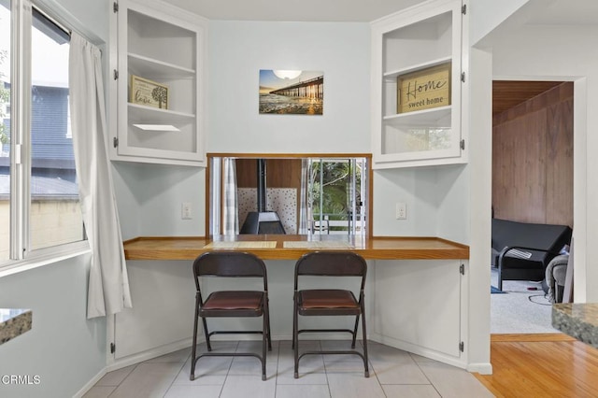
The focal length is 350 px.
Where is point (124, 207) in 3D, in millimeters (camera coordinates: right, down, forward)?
(-1201, 61, 2383)

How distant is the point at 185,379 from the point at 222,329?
1.90 feet

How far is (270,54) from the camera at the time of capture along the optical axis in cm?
264

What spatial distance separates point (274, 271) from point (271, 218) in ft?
1.60

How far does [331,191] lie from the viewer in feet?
10.00

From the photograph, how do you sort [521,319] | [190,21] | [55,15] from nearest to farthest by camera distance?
1. [55,15]
2. [190,21]
3. [521,319]

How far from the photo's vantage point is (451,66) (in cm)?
230

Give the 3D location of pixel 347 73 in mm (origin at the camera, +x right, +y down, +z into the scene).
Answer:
(369, -965, 2654)

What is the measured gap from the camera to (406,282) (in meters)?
2.52

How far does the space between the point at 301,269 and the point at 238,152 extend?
1.09 meters

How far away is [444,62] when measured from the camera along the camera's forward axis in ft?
7.71

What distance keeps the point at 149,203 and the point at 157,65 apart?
3.25 feet

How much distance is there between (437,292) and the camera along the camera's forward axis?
2.35 m

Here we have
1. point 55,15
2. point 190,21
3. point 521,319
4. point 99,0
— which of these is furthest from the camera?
point 521,319

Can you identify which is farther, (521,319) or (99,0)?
(521,319)

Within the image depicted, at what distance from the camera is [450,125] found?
2.30 metres

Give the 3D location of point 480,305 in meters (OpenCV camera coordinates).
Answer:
(1.16, 0.68, 2.21)

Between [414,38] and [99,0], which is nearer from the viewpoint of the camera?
[99,0]

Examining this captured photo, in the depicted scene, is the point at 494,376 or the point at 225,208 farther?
the point at 225,208

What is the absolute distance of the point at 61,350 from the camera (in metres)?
1.74

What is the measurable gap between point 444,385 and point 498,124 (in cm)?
513

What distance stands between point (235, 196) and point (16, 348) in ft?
5.66

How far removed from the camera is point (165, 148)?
2527 mm
